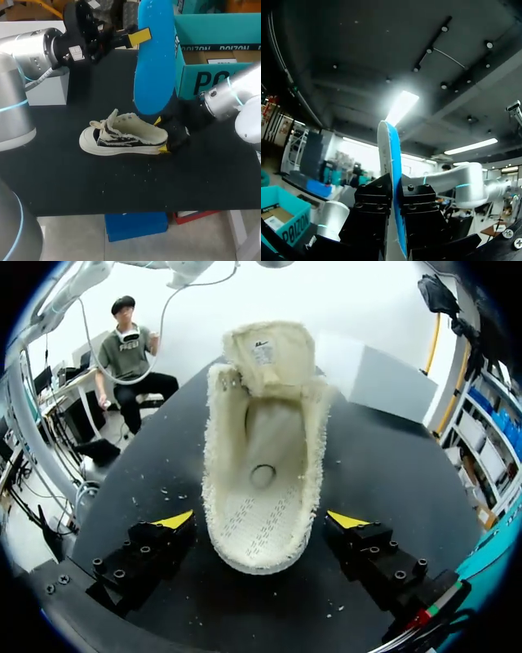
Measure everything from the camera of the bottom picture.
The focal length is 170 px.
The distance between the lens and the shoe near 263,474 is one hundred fifty-nine millimetres.
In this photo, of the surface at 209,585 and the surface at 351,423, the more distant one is the surface at 351,423.
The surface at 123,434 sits one thousand three hundred twelve millimetres from the camera.
